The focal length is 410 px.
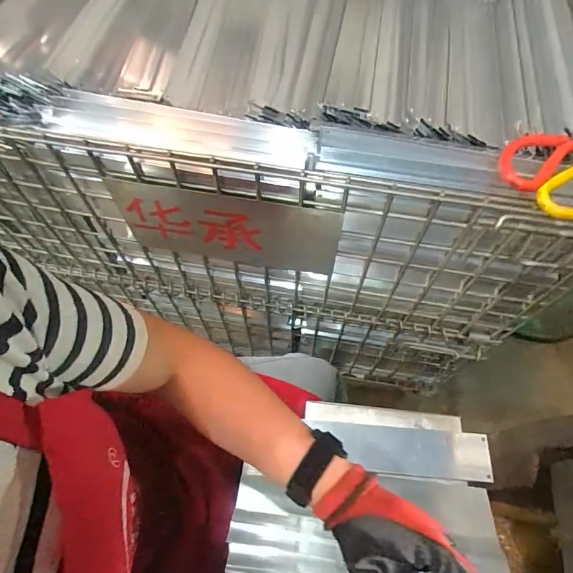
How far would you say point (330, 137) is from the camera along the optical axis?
1.487ft

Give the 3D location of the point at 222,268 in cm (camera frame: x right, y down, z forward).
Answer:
(-10.5, -3.0, 66.4)

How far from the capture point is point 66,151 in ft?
1.592

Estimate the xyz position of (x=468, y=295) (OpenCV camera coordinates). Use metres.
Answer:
(0.268, 0.013, 0.595)

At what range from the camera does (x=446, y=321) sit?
2.233 ft

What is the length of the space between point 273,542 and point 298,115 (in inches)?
20.34

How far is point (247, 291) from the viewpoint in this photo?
732 mm

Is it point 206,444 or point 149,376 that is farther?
point 206,444

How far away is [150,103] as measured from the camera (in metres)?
0.502

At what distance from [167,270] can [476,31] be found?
671mm

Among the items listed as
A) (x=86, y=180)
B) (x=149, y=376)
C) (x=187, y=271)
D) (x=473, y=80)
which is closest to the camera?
(x=149, y=376)

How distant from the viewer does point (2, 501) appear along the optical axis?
0.214 meters

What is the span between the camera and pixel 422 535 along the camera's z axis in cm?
30.9

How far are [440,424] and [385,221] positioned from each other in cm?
30.7

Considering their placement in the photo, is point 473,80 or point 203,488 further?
point 473,80

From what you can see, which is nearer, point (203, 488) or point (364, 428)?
point (203, 488)

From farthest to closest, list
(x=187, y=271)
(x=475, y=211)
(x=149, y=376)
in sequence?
(x=187, y=271) > (x=475, y=211) > (x=149, y=376)

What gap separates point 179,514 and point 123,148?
42.6 cm

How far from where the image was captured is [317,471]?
369 mm

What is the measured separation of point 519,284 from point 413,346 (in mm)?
276

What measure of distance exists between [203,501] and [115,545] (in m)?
0.252

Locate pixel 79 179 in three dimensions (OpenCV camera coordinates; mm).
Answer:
(-277, -143, 540)

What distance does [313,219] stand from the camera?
0.501 m
